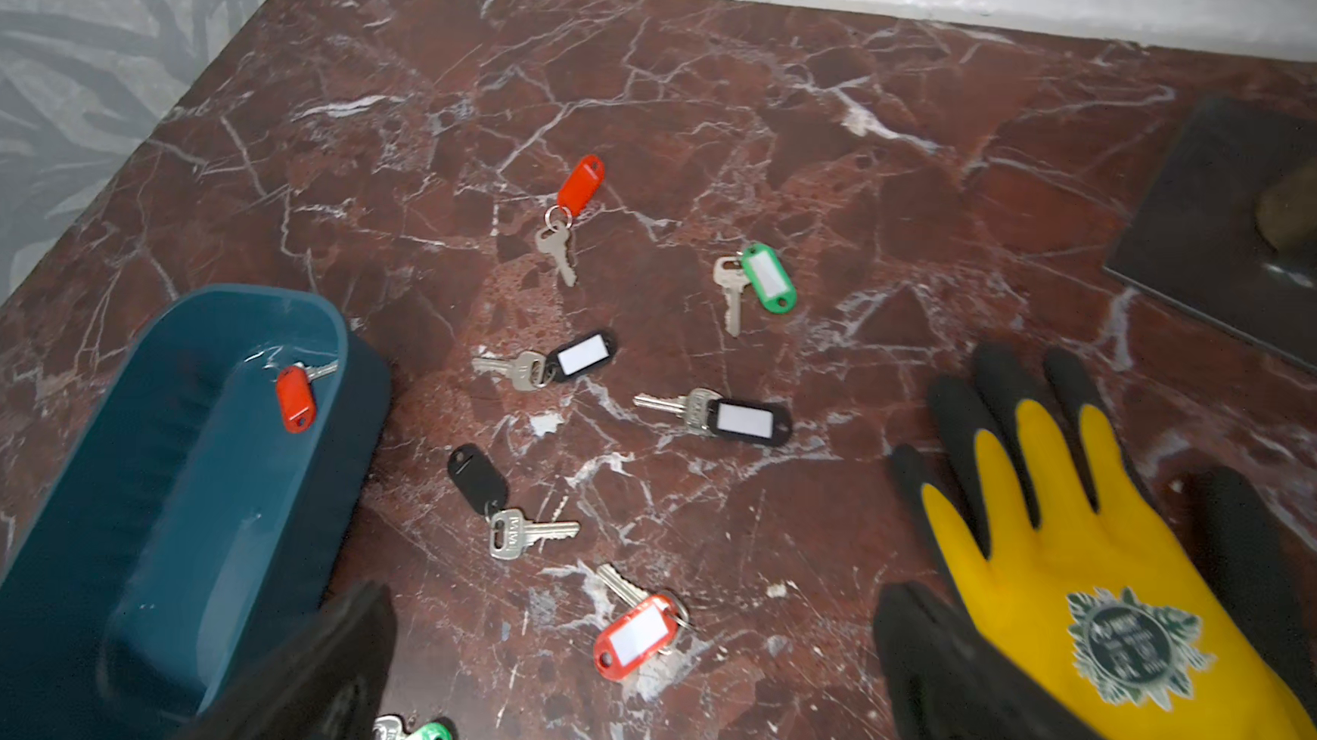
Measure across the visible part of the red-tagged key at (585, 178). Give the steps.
Physical size ≈ 4.4 cm
Edge pixels: (565, 208), (599, 159)
Size in the image = √((599 − 565)² + (208 − 159)²) = 60 px
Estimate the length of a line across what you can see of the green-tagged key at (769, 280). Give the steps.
Physical size ≈ 4.8 cm
Edge pixels: (749, 245), (787, 311)
Size in the image = √((787 − 749)² + (311 − 245)²) = 76 px
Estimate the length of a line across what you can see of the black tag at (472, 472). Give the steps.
Physical size ≈ 4.8 cm
Edge pixels: (456, 449), (500, 510)
Size in the image = √((500 − 456)² + (510 − 449)²) = 75 px
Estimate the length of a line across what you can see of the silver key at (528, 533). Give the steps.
Physical size ≈ 5.3 cm
Edge pixels: (490, 534), (577, 532)
Size in the image = √((577 − 490)² + (534 − 532)²) = 87 px
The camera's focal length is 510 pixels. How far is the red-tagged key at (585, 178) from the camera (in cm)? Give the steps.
Distance = focal length × physical size ÷ size in the image = 510 × 4.4 ÷ 60 = 37.4 cm
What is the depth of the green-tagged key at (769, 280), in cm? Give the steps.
Distance = focal length × physical size ÷ size in the image = 510 × 4.8 ÷ 76 = 32.2 cm
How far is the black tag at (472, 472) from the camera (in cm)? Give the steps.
Distance = focal length × physical size ÷ size in the image = 510 × 4.8 ÷ 75 = 32.6 cm
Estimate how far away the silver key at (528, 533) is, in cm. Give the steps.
Distance = focal length × physical size ÷ size in the image = 510 × 5.3 ÷ 87 = 31.1 cm
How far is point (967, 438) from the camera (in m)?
0.248
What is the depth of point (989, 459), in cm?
24.0
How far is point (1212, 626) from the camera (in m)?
0.198
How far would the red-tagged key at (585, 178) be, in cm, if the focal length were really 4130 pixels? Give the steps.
Distance = focal length × physical size ÷ size in the image = 4130 × 4.4 ÷ 60 = 302.9 cm
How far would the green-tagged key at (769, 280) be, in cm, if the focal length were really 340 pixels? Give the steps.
Distance = focal length × physical size ÷ size in the image = 340 × 4.8 ÷ 76 = 21.5 cm
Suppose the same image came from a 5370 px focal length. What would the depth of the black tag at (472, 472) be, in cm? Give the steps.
Distance = focal length × physical size ÷ size in the image = 5370 × 4.8 ÷ 75 = 343.7 cm
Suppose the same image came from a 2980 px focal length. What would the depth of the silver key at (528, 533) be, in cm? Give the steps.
Distance = focal length × physical size ÷ size in the image = 2980 × 5.3 ÷ 87 = 181.5 cm
